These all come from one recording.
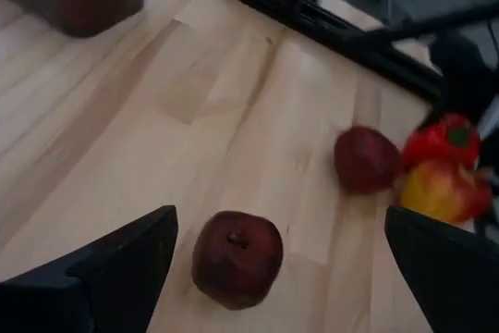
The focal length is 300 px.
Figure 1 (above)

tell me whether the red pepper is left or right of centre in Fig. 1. right
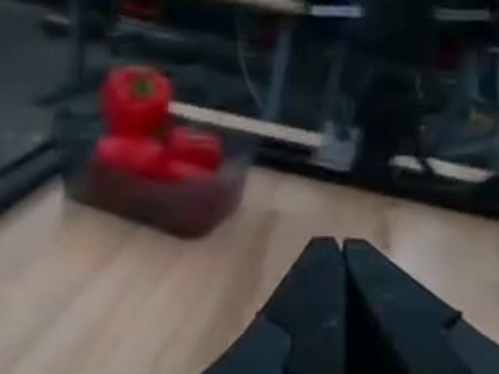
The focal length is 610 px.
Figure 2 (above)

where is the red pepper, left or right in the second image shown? left
